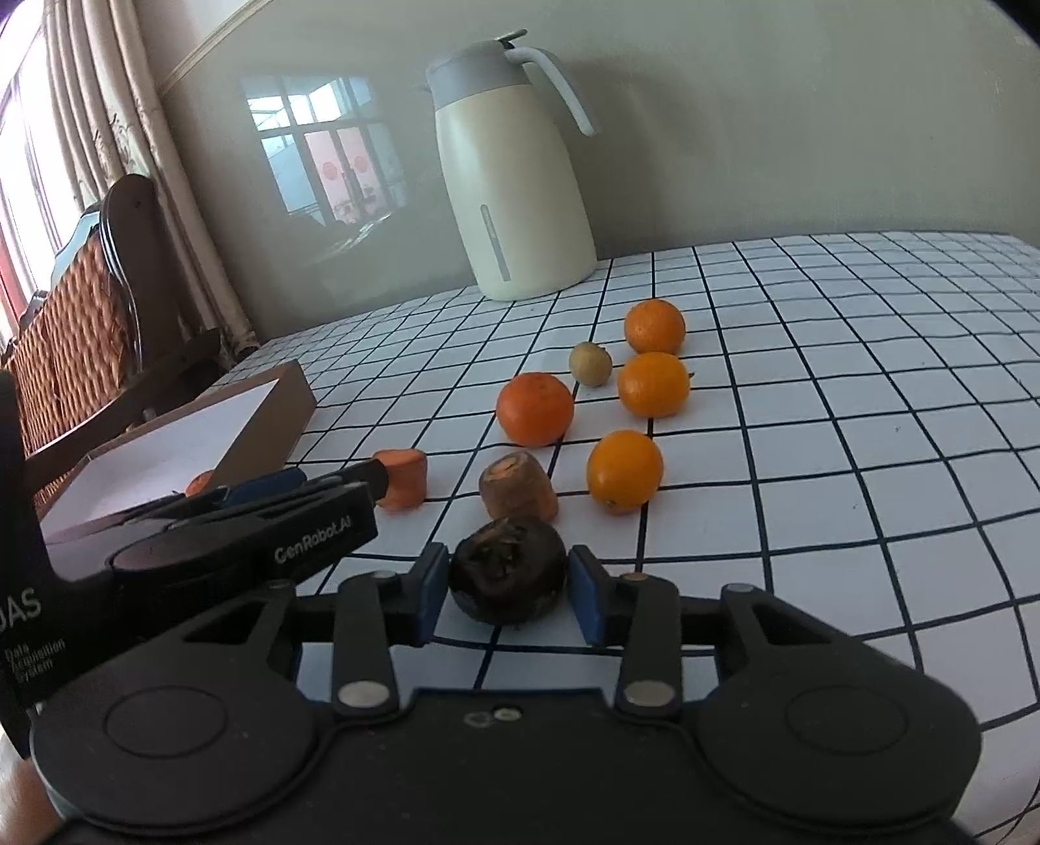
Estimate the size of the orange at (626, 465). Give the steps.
Actual size ≈ 3.2 cm
Opposite edges: (598, 502), (649, 438)
Size in the image = sqrt((649 - 598)^2 + (502 - 438)^2) = 82 px
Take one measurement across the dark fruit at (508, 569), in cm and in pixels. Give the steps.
Actual size ≈ 3.2 cm
Opposite edges: (508, 517), (508, 624)
Size in the image = 624 - 517 = 107 px
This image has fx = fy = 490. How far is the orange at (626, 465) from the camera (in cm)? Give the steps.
Distance from the camera = focal length * actual size / size in the image = 490 * 3.2 / 82 = 19.1 cm
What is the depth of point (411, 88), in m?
0.488
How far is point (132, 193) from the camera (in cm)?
55.0
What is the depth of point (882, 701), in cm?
4.5
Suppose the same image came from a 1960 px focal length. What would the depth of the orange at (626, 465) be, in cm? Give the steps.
Distance from the camera = focal length * actual size / size in the image = 1960 * 3.2 / 82 = 76.5 cm
